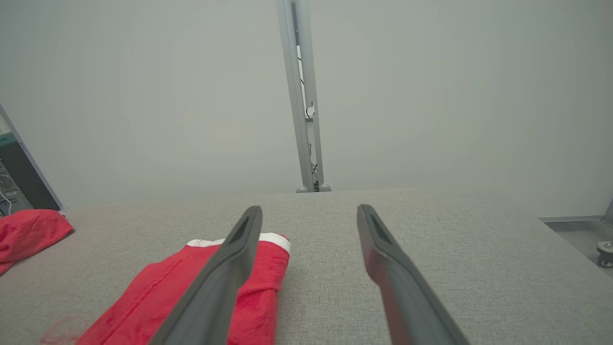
measured depth of the spot at pixel (x=374, y=47) ... 58 centimeters
the spot at pixel (x=97, y=32) observed depth ... 61 centimeters
measured distance the spot at pixel (x=374, y=47) to the spot at pixel (x=99, y=120) ... 83 centimeters
depth of the spot at pixel (x=99, y=120) ... 71 centimeters
the spot at pixel (x=48, y=231) distance to camera ... 39 centimeters
